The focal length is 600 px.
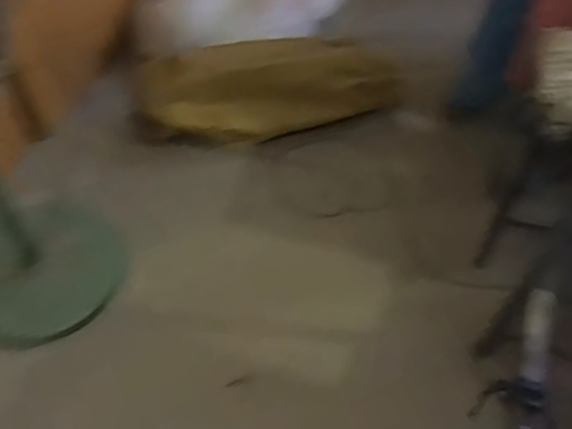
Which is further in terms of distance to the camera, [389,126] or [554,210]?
[389,126]

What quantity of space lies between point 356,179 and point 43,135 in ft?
3.063

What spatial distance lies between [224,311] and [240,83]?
68.5cm

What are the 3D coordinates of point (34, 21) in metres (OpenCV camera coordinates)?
(-0.792, -0.609, 1.891)

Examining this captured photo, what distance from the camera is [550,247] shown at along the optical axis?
1.317 m

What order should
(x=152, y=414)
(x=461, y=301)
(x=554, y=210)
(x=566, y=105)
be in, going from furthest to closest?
(x=152, y=414) → (x=461, y=301) → (x=554, y=210) → (x=566, y=105)

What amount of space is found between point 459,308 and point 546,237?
32.9cm

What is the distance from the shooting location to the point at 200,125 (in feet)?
6.021

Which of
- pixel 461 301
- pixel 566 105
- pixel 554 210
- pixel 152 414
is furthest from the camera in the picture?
pixel 152 414

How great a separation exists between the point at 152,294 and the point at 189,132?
19.77 inches

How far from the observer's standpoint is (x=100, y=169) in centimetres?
178.8

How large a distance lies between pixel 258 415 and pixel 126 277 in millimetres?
560

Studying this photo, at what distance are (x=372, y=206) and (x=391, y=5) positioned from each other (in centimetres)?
60.7

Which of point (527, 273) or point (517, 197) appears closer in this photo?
point (527, 273)

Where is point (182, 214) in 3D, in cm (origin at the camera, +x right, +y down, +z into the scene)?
(-31.4, -0.1, 181.9)

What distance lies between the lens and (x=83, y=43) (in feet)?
6.607

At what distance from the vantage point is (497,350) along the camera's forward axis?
1.351 m

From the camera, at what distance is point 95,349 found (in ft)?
5.696

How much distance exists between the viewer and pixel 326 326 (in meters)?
1.739

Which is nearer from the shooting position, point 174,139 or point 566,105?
point 566,105

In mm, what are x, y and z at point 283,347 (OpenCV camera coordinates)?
(-8, 392, 1768)

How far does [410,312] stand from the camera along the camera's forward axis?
1647mm

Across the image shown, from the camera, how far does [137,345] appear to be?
1.770 metres
